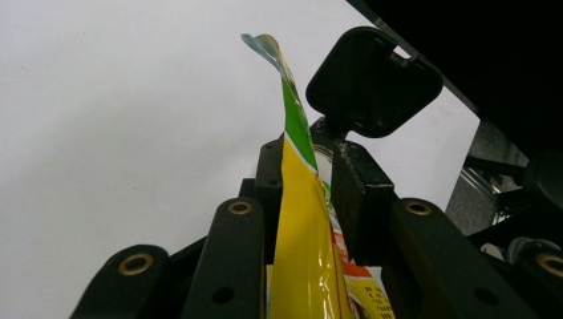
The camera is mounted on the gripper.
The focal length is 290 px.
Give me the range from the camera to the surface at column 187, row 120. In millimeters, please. 278 mm
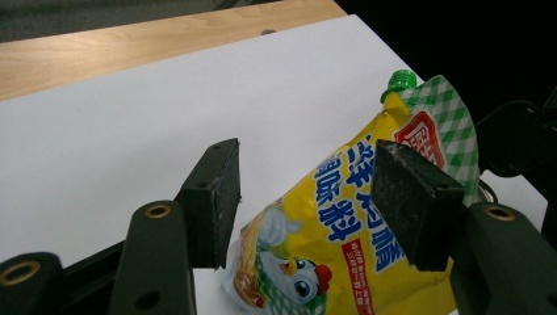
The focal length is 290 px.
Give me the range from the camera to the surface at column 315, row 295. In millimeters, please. 165 mm
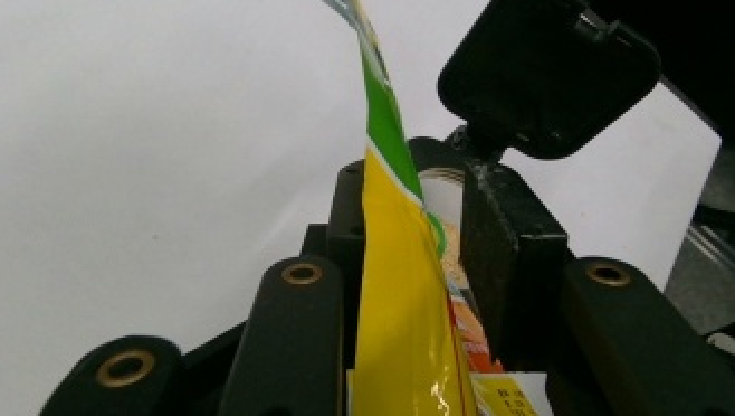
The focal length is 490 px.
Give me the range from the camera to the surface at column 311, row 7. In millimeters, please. 331 mm
